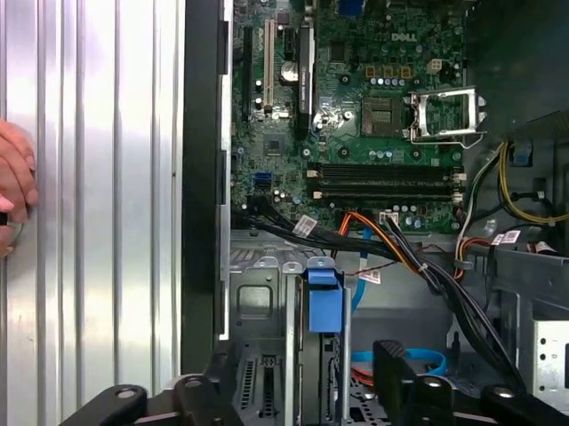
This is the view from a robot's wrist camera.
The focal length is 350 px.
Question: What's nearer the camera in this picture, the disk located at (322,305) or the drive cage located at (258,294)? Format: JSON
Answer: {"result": "disk"}

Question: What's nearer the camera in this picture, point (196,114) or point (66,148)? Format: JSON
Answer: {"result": "point (196,114)"}

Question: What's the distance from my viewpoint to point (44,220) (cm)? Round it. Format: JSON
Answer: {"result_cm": 37}

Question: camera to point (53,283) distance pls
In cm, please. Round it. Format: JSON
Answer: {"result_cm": 37}

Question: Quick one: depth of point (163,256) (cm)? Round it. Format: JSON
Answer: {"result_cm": 37}

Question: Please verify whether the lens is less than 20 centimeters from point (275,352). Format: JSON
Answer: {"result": false}

